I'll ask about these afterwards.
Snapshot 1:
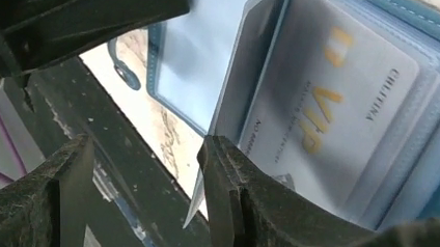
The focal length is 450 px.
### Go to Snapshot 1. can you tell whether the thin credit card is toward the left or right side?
Right

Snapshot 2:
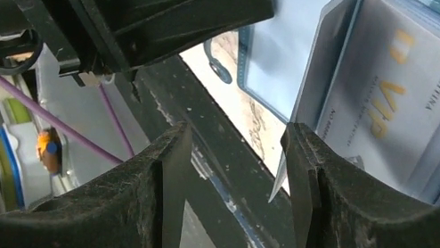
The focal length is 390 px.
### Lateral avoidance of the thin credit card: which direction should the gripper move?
Left

